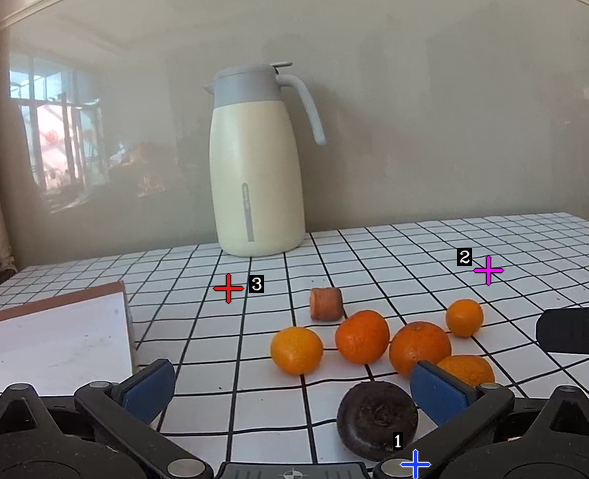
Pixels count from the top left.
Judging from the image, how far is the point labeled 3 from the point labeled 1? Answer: about 36.5 centimetres
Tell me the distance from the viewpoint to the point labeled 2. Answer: about 38.7 centimetres
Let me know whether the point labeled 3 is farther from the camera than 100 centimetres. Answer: nope
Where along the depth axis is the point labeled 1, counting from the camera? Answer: about 5.6 centimetres
